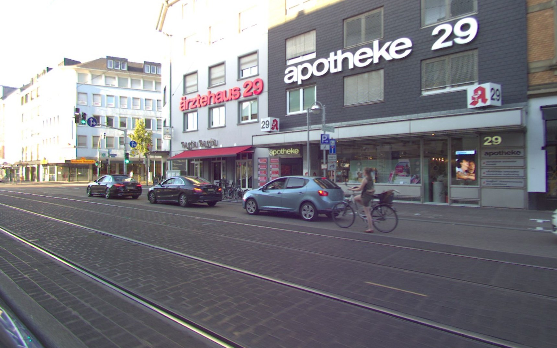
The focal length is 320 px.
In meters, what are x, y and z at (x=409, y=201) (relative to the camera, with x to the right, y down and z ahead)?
(6.33, 1.30, 15.85)

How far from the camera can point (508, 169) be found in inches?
507

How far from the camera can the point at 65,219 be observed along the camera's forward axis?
9956 mm

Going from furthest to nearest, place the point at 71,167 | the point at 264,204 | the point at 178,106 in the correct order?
the point at 71,167 > the point at 178,106 > the point at 264,204

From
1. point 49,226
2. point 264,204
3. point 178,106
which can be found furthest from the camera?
point 178,106

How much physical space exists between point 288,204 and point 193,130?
17.8m

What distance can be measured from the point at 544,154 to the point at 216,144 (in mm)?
18690

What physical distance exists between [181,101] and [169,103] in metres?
1.85

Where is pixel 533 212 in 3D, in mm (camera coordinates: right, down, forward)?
(9338, 1362, 12137)

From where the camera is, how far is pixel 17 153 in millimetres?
62679

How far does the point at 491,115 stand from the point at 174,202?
13.4 m

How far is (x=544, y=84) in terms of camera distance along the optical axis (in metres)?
12.1

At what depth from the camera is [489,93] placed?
12.0m

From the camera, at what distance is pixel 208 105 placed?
80.6 feet

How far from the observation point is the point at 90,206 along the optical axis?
14283 millimetres

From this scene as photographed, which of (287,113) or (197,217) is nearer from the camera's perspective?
(197,217)

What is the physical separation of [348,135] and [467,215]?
5996 millimetres

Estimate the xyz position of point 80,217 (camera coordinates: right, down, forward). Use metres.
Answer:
(-6.44, 1.38, 10.37)

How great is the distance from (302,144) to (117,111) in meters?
41.5

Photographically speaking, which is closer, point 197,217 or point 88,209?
point 197,217

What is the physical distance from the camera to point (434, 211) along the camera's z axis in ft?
41.7

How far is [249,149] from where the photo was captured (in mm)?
21507
